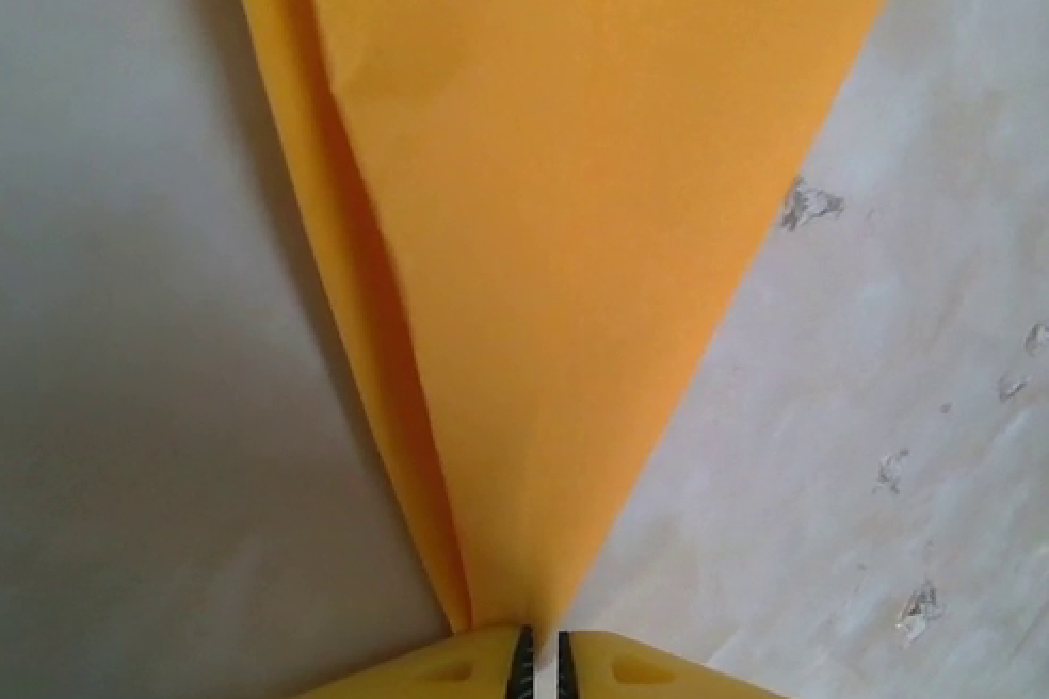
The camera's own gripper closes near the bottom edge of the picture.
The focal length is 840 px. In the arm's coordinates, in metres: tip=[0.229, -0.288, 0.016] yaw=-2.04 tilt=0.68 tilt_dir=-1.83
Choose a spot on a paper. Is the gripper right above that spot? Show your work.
Paper: pixel (572, 165)
Spot straight below the gripper: (534, 661)
Offset right in the picture ≈ 0.004 m
Offset up in the picture ≈ 0.055 m
Picture right, in the arm's axes = (cos(yaw), sin(yaw)) = (cos(-2.04), sin(-2.04)) = (-0.452, -0.892)
Picture up, in the arm's axes = (-sin(yaw), cos(yaw)) = (0.892, -0.452)
Move = offset right × picture right + offset up × picture up = 0.004 × (-0.452, -0.892) + 0.055 × (0.892, -0.452) = (0.047, -0.028) m
New position = tip + move = (0.229, -0.288) + (0.047, -0.028) = (0.276, -0.316) m
Length of the move = √(0.047² + (-0.028)²) = 0.055 m
Lined up (within 0.02 m)? 0.055 ≥ 0.02, so no
